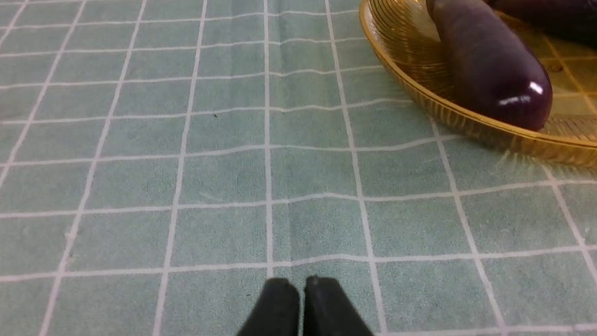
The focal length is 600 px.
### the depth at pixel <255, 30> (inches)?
I'd estimate 16.8 inches.

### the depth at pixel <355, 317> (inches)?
It's about 3.9 inches away.

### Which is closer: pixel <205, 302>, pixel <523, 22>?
pixel <205, 302>

